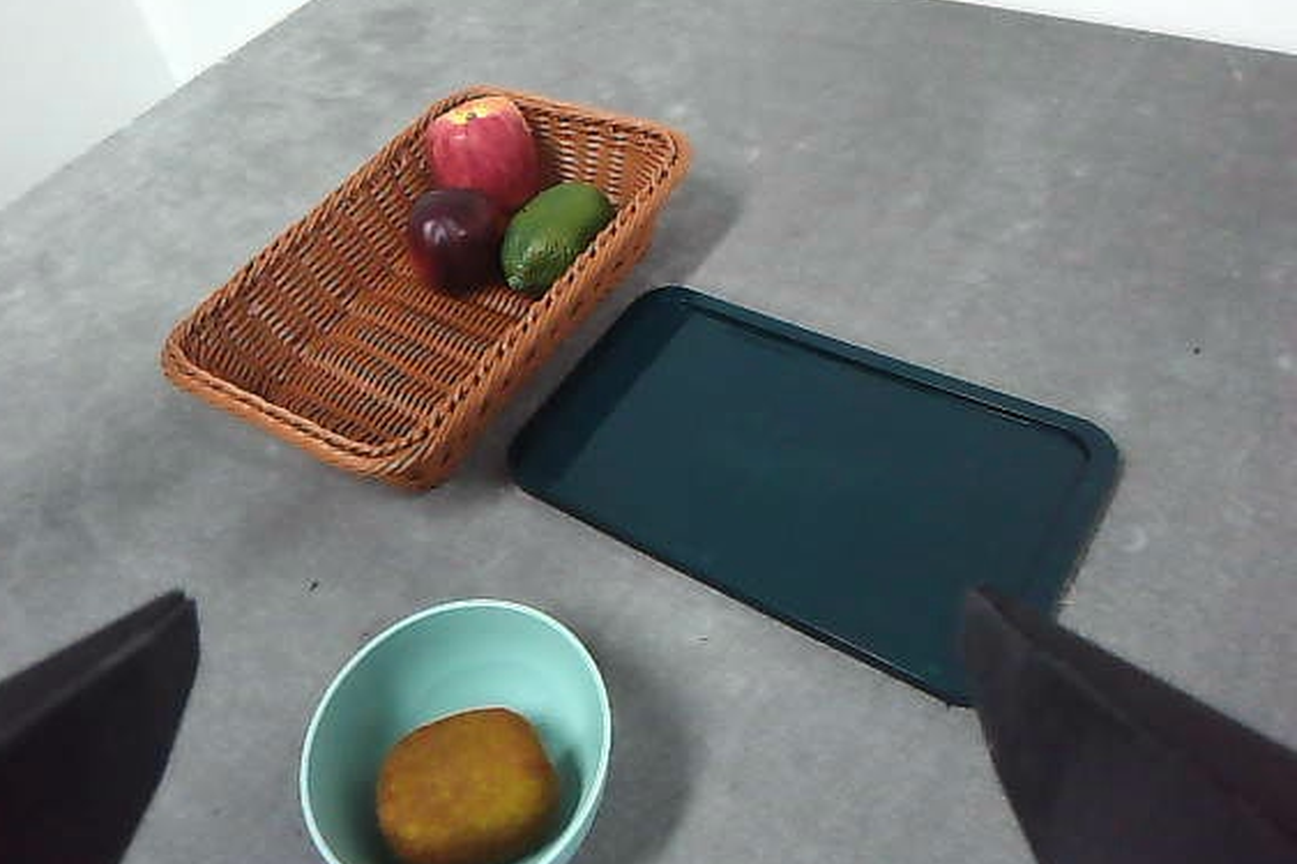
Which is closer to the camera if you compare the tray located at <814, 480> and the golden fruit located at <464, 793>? golden fruit
